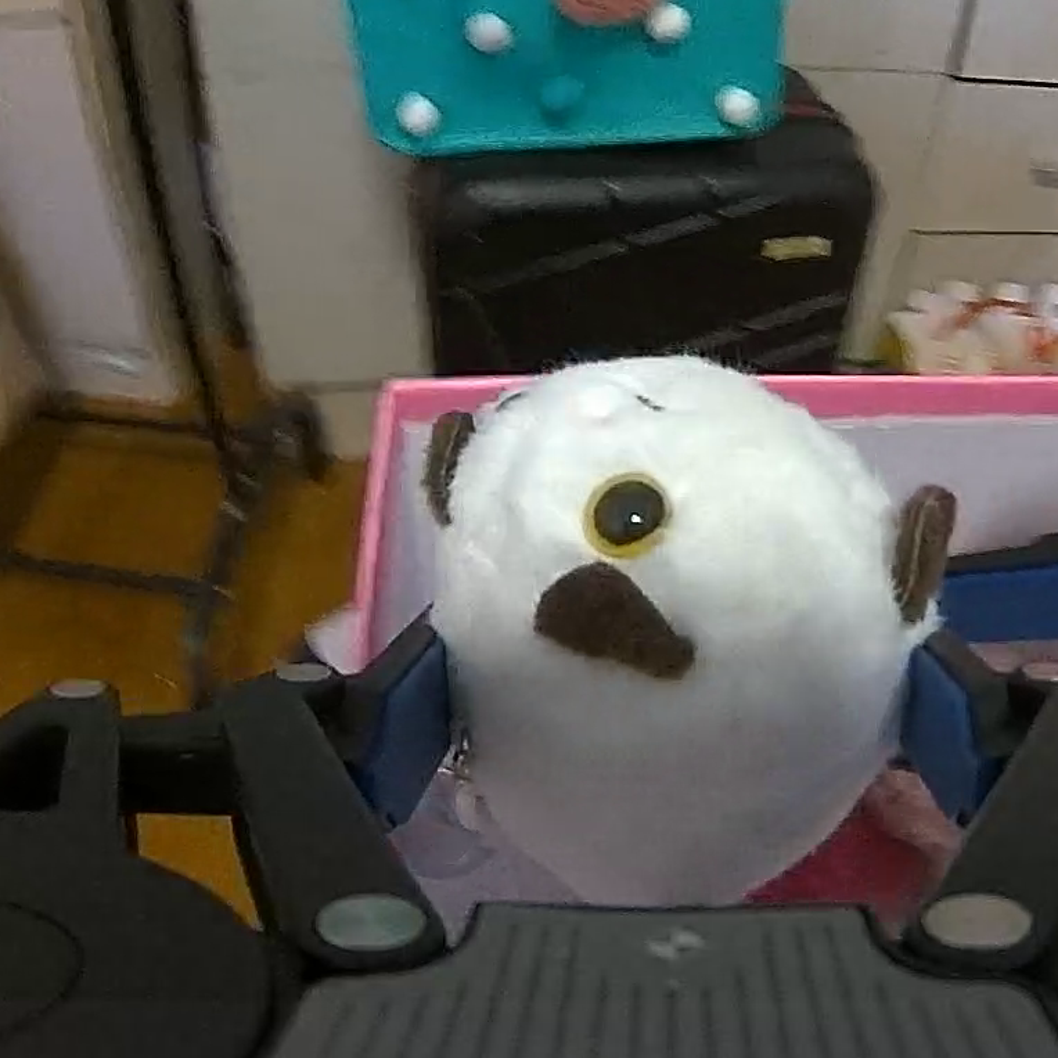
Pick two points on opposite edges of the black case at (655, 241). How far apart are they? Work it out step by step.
Actual size ≈ 34.8 cm
Edges: (424, 273), (874, 212)
Size in the image = √((874 - 424)² + (273 - 212)²) = 454 px
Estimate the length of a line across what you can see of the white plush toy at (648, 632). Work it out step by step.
Actual size ≈ 6.4 cm
Edges: (446, 643), (934, 618)
Size in the image = √((934 - 446)² + (643 - 618)²) = 489 px
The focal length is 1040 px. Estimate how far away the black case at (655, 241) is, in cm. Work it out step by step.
Depth = focal length · actual size / size in the image = 1040 · 34.8 / 454 = 79.7 cm
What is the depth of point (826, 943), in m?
0.055
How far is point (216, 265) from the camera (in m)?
1.067
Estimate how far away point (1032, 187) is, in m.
1.066
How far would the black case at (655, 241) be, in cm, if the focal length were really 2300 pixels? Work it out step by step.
Depth = focal length · actual size / size in the image = 2300 · 34.8 / 454 = 176.3 cm
